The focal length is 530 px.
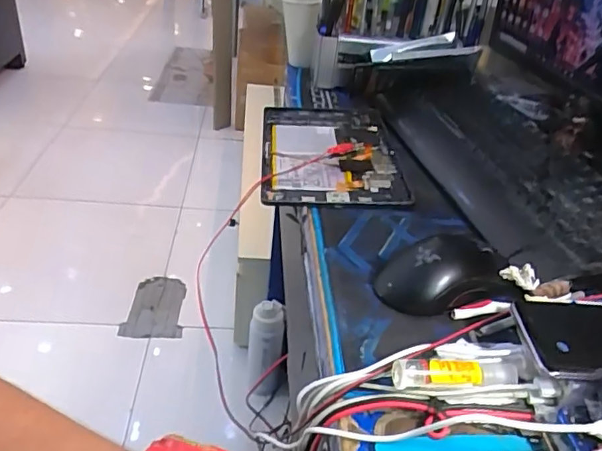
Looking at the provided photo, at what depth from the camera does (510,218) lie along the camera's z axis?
544 millimetres

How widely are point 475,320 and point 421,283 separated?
0.052 m

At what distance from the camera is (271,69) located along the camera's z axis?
2585 millimetres

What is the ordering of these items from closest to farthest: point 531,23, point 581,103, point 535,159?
1. point 535,159
2. point 581,103
3. point 531,23

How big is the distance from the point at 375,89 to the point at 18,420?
0.705m

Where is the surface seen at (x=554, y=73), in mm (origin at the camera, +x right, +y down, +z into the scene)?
(397, -238, 822)

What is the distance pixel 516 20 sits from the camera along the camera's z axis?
2.990 ft

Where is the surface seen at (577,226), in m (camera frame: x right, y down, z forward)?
(0.275, 0.001, 0.522)

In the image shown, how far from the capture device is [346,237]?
1.713 feet

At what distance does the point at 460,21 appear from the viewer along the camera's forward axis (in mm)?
944

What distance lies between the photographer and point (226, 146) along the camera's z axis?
8.947ft

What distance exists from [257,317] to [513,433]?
0.915 m

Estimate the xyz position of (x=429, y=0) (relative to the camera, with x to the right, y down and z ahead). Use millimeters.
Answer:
(217, -380, 891)

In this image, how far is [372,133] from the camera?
0.737 metres

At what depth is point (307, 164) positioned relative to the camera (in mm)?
625

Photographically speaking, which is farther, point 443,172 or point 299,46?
point 299,46

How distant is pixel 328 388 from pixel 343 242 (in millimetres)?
175

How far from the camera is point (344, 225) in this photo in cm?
54.1

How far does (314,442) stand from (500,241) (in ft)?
0.898

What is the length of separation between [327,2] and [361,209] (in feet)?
1.469

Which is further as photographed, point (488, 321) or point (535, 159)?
point (535, 159)

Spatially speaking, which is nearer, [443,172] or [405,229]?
[405,229]

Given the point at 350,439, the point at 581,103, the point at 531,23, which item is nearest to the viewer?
the point at 350,439
